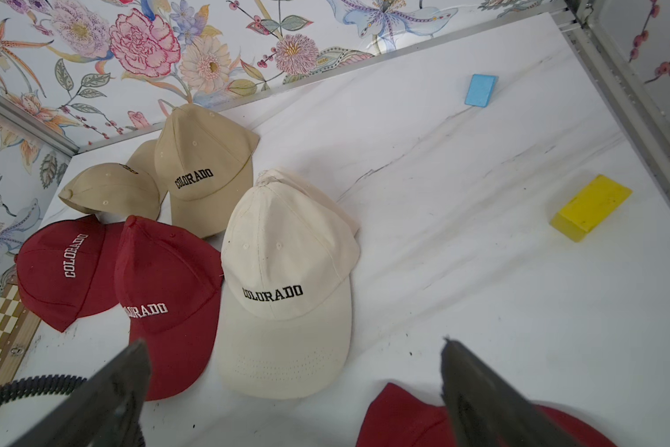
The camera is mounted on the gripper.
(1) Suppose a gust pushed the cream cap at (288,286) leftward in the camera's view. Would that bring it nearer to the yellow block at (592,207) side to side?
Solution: No.
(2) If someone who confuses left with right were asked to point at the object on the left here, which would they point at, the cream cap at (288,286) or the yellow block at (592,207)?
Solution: The yellow block.
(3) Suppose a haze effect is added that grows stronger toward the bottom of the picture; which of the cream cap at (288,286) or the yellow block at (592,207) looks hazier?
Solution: The cream cap.
